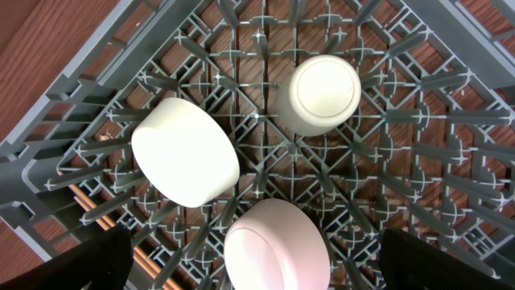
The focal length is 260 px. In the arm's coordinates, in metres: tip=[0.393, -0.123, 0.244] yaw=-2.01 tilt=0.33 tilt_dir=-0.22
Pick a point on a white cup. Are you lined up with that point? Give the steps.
White cup: at (185, 154)
Going straight down, the gripper lands at: (270, 151)
Gap right in the picture ≈ -0.073 m
Gap up in the picture ≈ 0.011 m
Picture right, in the arm's axes = (cos(yaw), sin(yaw)) = (cos(-2.01), sin(-2.01)) = (-0.425, -0.905)
Picture up, in the arm's axes = (-sin(yaw), cos(yaw)) = (0.905, -0.425)
Move = gap right · picture right + gap up · picture up = -0.073 · (-0.425, -0.905) + 0.011 · (0.905, -0.425) = (0.041, 0.061) m
Goal = tip + move = (0.393, -0.123) + (0.041, 0.061) = (0.434, -0.062) m
Distance to move = √(0.041² + 0.061²) = 0.073 m
Lined up (within 0.02 m)? 0.073 ≥ 0.02, so no
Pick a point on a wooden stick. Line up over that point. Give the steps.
Wooden stick: at (150, 267)
Going straight down, the gripper lands at: (270, 151)
Gap right in the picture ≈ -0.158 m
Gap up in the picture ≈ -0.159 m
Picture right, in the arm's axes = (cos(yaw), sin(yaw)) = (cos(-2.01), sin(-2.01)) = (-0.425, -0.905)
Picture up, in the arm's axes = (-sin(yaw), cos(yaw)) = (0.905, -0.425)
Move = gap right · picture right + gap up · picture up = -0.158 · (-0.425, -0.905) + (-0.159) · (0.905, -0.425) = (-0.077, 0.211) m
Goal = tip + move = (0.393, -0.123) + (-0.077, 0.211) = (0.316, 0.088) m
Distance to move = √((-0.077)² + 0.211²) = 0.225 m
Already lined up (within 0.02 m)? 0.225 ≥ 0.02, so no
